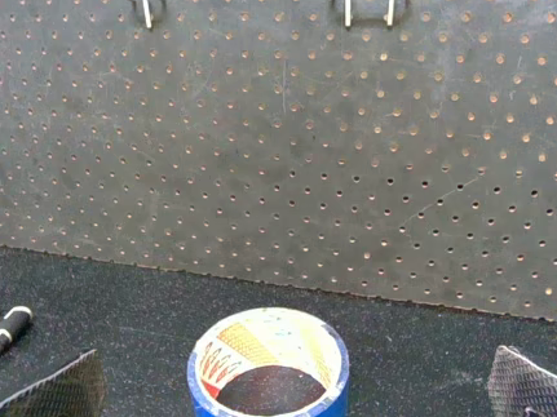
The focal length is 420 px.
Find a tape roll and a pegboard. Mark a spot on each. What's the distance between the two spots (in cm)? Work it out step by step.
Tape roll: at (269, 347), depth ≈ 28.5 cm
Pegboard: at (452, 160), depth ≈ 31.2 cm
Gap in the image plane ≈ 18.7 cm
Depth gap = 31.2 - 28.5 = 2.7 cm
Total distance = √(gap in the image plane² + depth gap²) = √(18.7² + 2.7²) = 18.9 cm
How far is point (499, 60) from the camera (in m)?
0.28
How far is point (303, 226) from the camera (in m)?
0.36
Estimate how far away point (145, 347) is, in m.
0.32
